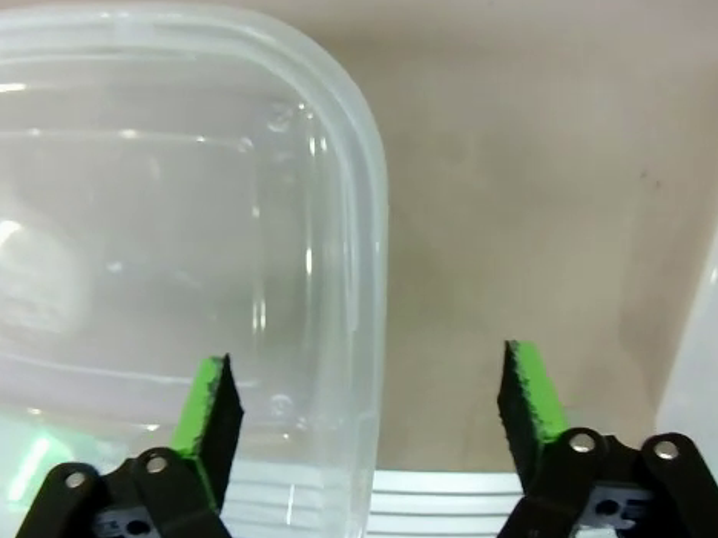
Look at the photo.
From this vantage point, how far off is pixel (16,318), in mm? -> Close to 233 mm.
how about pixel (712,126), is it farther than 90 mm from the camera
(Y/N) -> Y
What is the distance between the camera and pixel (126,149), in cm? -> Depth: 19.7 cm.
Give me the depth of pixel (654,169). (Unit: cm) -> Close to 19.1 cm.
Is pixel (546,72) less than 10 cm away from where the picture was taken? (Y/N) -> N
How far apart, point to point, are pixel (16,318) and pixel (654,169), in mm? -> 289 mm or so.
